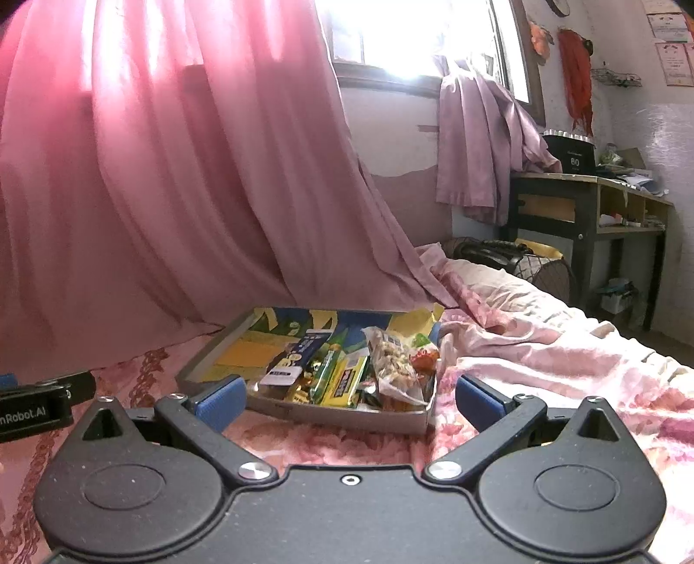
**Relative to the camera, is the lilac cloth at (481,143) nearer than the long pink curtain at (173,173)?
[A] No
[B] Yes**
A

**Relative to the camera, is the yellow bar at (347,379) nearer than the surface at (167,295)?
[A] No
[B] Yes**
B

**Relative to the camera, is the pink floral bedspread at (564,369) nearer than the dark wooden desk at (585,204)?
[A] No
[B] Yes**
B

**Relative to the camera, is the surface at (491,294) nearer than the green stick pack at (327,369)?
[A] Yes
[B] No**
B

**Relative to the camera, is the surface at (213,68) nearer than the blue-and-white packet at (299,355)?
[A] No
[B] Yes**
A

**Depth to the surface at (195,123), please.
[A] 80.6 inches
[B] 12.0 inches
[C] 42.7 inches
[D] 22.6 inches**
D

